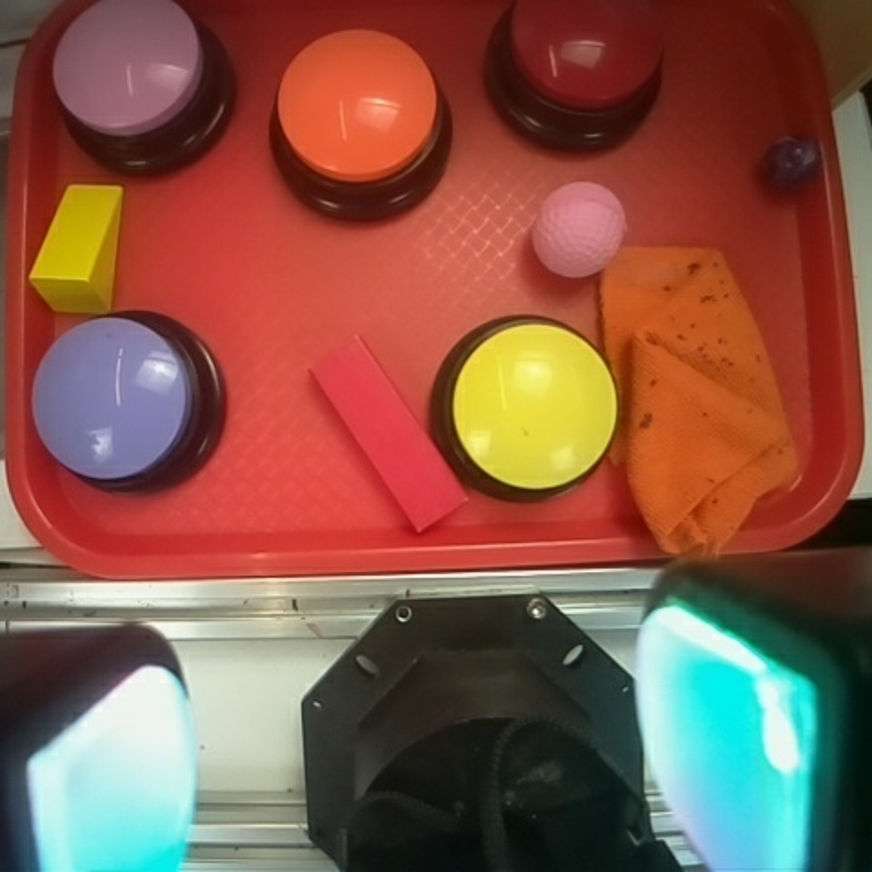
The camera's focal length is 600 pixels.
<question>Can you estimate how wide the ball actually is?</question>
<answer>3.7 centimeters</answer>
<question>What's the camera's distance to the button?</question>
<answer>25.2 centimeters</answer>
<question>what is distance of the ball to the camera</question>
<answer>25.4 centimeters</answer>
